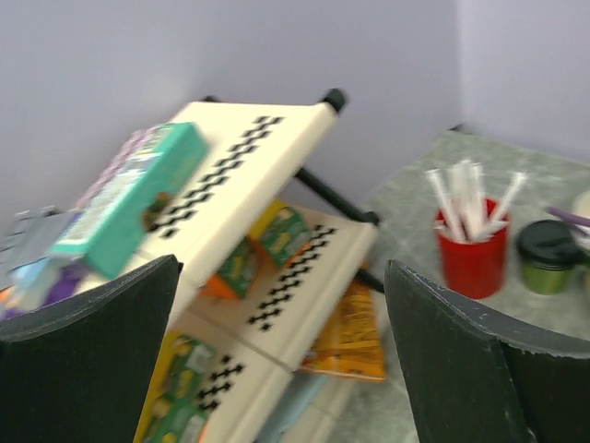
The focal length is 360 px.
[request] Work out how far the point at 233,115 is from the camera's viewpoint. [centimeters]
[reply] I'd say 45.0cm.
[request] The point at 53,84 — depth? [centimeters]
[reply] It's about 42.3cm away.
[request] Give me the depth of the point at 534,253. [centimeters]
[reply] 52.4cm.
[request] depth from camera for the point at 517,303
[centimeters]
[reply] 60.2cm or so.
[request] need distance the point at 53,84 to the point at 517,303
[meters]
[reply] Roughly 0.748m in a straight line.
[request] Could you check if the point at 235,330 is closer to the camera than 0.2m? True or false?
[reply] False
